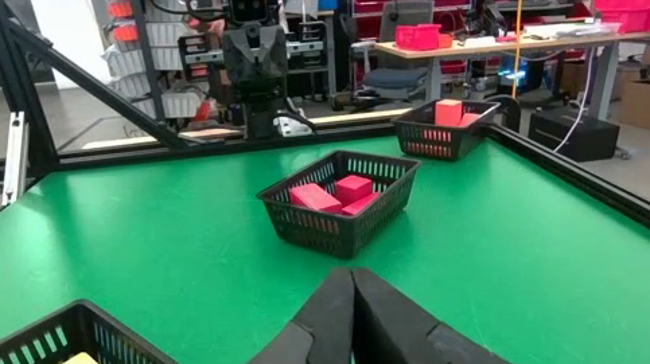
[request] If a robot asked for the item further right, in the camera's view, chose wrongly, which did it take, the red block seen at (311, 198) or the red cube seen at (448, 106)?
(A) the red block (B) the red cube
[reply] (A)
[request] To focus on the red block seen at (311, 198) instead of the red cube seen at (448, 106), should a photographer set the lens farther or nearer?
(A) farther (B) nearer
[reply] (B)
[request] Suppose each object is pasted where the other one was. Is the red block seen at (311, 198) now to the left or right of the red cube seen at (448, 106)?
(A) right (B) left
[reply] (A)
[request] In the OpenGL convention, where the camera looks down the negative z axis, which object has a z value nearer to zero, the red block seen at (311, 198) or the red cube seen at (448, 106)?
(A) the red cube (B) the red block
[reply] (B)
